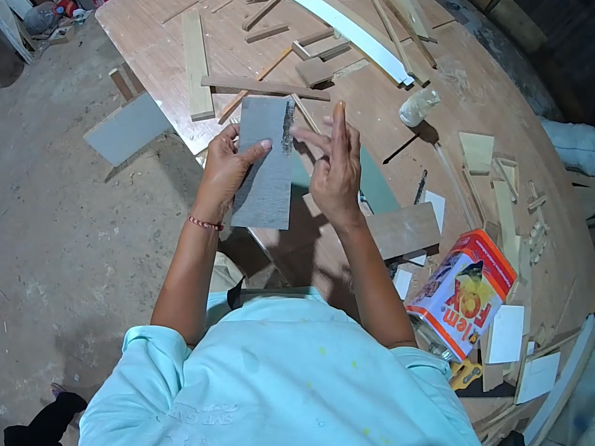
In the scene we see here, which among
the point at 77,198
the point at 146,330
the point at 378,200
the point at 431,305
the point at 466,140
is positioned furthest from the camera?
the point at 77,198

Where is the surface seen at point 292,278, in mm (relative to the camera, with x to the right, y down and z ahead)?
(-9, 110, 573)

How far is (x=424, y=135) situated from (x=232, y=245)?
3.193 feet

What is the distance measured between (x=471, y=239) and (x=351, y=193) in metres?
0.40

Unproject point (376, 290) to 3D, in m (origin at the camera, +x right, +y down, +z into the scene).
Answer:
(0.106, 0.089, 0.367)

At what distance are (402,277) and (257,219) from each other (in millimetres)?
406

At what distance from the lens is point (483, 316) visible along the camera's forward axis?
50.9cm

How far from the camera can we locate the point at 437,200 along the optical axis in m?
0.64

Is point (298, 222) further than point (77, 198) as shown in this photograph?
No

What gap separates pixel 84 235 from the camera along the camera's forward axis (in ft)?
3.92

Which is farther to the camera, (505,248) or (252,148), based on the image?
(505,248)

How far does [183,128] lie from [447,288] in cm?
66.3

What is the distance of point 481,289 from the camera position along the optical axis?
0.52 meters

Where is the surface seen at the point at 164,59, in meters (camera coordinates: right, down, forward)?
(-0.341, -0.442, 0.624)

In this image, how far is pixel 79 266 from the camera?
45.36 inches

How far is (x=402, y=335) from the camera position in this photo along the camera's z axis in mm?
364

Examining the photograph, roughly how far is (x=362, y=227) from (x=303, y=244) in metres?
0.24

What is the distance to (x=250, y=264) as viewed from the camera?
4.378 feet

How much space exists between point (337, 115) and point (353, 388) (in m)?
0.28

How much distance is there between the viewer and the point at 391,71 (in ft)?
2.32

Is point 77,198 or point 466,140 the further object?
point 77,198

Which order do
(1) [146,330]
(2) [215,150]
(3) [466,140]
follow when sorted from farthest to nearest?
(3) [466,140] → (2) [215,150] → (1) [146,330]

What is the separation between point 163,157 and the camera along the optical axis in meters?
1.34
